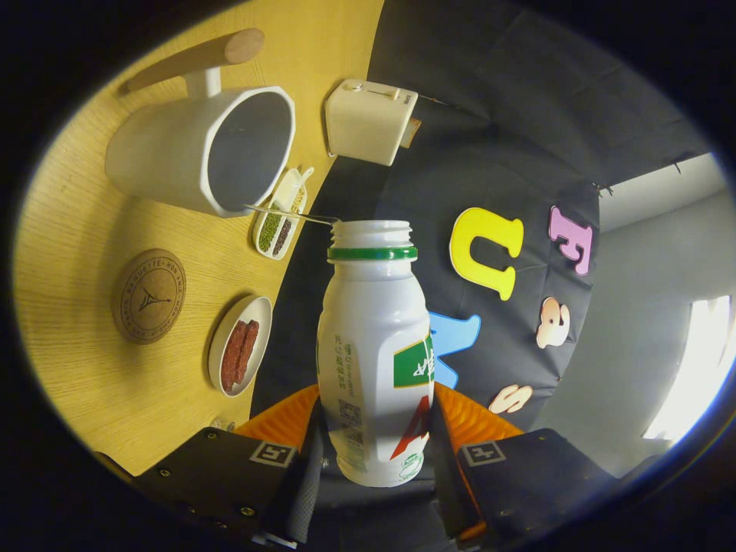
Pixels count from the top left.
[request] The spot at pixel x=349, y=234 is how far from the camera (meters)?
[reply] 0.097 m
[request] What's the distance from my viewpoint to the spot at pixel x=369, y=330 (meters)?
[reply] 0.090 m
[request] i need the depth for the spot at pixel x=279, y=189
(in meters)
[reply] 0.389 m
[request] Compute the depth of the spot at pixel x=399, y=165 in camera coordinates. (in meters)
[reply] 0.822 m
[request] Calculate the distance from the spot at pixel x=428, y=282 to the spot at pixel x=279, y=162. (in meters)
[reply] 0.705 m
